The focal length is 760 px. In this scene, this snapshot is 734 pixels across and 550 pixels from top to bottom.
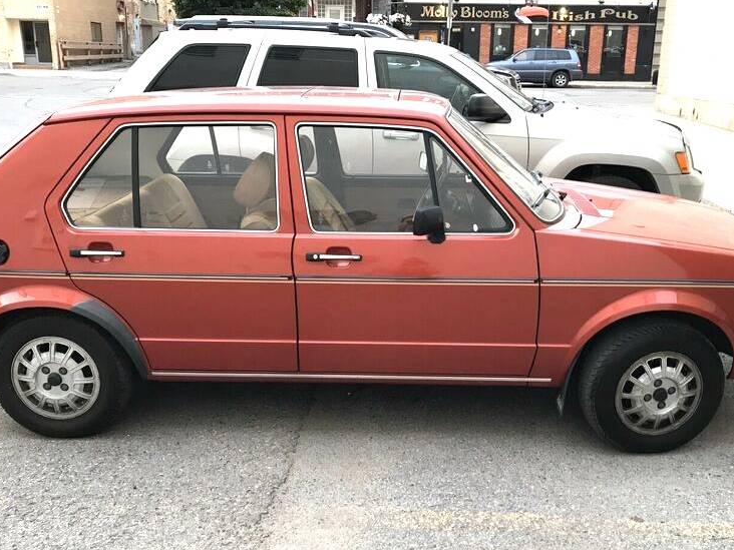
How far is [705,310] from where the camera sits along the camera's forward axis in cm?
350

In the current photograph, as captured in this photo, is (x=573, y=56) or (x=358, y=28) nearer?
(x=358, y=28)

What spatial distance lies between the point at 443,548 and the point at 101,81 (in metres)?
33.3

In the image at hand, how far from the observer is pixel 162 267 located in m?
3.64

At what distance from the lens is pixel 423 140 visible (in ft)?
12.0

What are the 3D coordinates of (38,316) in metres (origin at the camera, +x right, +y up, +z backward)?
(-1.60, -0.20, -3.74)

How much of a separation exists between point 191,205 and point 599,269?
200 centimetres

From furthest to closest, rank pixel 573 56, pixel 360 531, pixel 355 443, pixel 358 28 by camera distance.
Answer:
pixel 573 56 → pixel 358 28 → pixel 355 443 → pixel 360 531

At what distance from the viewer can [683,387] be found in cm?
362

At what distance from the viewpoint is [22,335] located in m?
3.74

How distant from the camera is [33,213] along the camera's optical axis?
3677mm

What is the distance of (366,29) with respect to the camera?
8.83 meters

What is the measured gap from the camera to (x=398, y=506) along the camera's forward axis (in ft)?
11.1

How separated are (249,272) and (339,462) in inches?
40.5

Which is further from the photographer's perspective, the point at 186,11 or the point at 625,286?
the point at 186,11

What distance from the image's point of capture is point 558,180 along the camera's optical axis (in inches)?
193

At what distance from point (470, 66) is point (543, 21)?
35648 mm

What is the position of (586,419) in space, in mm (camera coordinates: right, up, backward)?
(1114, -734, -3823)

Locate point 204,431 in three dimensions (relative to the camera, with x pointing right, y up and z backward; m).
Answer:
(-0.86, -0.83, -4.04)

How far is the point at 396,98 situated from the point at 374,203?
724 mm

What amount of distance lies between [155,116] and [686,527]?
3.06 m

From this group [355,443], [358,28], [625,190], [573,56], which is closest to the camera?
[355,443]
